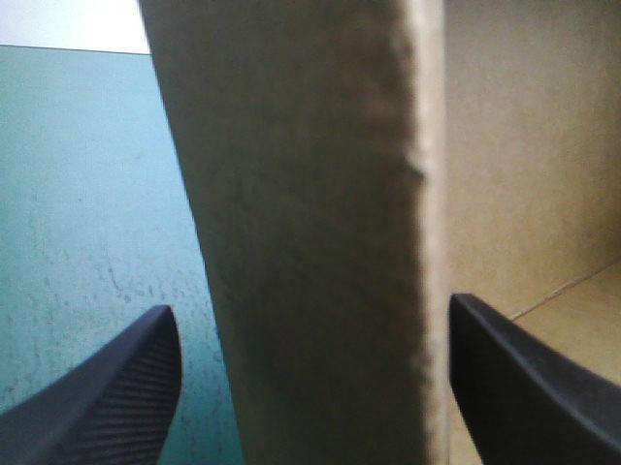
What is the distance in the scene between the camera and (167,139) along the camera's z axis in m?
0.50

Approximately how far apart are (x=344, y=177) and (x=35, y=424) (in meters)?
0.06

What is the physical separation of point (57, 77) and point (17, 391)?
11.94 inches

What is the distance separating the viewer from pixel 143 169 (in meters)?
0.47

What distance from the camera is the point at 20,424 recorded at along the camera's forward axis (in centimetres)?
7.0

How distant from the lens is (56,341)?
37.2 cm

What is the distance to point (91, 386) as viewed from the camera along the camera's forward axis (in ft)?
0.27

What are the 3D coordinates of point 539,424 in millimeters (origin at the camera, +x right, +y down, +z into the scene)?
(37, 34, 76)

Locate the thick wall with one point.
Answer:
(311,193)

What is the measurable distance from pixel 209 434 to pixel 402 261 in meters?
0.35

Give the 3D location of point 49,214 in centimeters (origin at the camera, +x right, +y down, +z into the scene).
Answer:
(-22.1, 0.5, 41.8)

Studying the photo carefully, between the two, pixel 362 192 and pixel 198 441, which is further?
pixel 198 441

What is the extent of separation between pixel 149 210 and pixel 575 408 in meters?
0.43

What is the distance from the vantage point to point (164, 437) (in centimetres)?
10.8

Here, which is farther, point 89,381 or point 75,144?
point 75,144

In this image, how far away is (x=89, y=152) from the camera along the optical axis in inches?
18.17

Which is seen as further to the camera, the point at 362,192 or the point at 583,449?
the point at 362,192

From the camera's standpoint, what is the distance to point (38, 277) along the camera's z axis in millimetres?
390
